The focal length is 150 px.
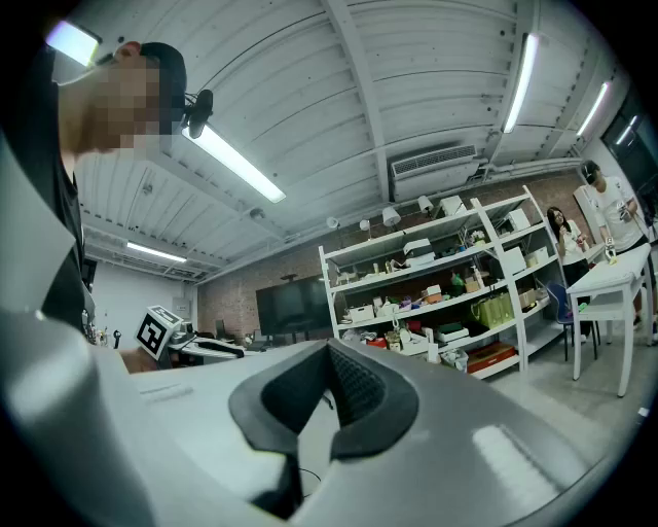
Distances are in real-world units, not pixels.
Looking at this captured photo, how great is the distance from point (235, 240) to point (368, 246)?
8.370ft

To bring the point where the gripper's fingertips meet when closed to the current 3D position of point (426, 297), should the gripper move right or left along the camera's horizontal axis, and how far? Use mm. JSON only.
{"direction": "right", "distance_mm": 1034}

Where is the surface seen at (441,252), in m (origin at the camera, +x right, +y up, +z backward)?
(1.111, 0.105, -1.342)

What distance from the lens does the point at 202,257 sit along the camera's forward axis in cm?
291.4

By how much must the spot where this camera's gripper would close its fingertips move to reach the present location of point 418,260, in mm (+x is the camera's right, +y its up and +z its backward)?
(884, 76, -1292)

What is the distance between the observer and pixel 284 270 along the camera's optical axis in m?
2.760

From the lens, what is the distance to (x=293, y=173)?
1.702m

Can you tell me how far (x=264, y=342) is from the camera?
2145 millimetres

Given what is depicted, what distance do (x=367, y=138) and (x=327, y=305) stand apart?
6.450 feet

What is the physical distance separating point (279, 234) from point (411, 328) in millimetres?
2472

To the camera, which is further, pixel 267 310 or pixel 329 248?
pixel 329 248

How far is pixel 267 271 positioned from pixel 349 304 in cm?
170.7

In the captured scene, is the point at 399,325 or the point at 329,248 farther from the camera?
the point at 329,248

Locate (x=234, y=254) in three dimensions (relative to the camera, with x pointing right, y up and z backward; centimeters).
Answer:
(-222.9, 20.0, -332.5)

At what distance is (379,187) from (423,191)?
648mm

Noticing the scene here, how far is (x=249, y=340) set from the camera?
2.448 meters

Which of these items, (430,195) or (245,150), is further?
(430,195)

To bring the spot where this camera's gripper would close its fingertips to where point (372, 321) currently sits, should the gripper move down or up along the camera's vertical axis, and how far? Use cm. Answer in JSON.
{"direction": "down", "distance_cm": 52.5}

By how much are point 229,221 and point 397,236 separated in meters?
2.444

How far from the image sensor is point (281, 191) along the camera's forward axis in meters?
1.525

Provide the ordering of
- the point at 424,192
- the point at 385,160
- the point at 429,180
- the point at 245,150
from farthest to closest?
the point at 424,192
the point at 429,180
the point at 385,160
the point at 245,150

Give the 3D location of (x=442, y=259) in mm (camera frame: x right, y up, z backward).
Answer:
(1106, 33, -1322)

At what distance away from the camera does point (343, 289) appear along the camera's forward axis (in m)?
1.644

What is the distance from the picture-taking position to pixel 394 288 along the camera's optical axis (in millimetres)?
1990

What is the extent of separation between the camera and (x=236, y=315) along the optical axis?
2949 millimetres

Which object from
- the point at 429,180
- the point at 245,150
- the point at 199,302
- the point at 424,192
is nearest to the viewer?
the point at 245,150

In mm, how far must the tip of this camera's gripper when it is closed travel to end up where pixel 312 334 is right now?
2410
